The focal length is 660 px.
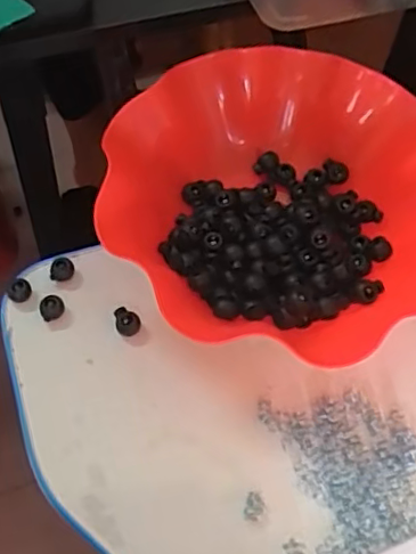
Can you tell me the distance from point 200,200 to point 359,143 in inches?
4.66

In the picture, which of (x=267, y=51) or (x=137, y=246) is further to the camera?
(x=267, y=51)

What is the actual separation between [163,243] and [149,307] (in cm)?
4.2

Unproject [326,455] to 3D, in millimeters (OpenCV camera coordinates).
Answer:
(67, 101, 393)

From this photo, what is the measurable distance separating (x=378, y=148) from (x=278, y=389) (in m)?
0.180

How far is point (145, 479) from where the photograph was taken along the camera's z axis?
0.384m

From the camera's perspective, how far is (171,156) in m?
0.471

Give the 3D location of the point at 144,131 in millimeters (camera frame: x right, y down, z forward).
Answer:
(-44, -100, 449)

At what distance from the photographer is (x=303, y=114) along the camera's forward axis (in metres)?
0.479

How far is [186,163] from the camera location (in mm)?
479

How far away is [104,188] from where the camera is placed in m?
0.391

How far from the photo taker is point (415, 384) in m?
0.423

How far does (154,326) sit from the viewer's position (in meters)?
0.426

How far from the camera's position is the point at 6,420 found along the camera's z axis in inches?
40.72

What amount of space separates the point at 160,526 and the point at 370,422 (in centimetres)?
13.6

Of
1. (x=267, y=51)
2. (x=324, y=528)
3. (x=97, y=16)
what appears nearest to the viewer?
(x=324, y=528)

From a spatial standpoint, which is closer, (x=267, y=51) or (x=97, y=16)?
(x=97, y=16)

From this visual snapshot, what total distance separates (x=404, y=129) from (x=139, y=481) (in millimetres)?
282

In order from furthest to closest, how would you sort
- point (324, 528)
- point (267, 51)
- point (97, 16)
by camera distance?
1. point (267, 51)
2. point (97, 16)
3. point (324, 528)

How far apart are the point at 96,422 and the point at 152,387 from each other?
4.0 cm

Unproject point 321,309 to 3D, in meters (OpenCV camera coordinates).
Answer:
(0.069, 0.019, 0.416)

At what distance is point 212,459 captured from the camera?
39.1 centimetres

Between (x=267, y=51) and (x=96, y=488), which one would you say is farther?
(x=267, y=51)
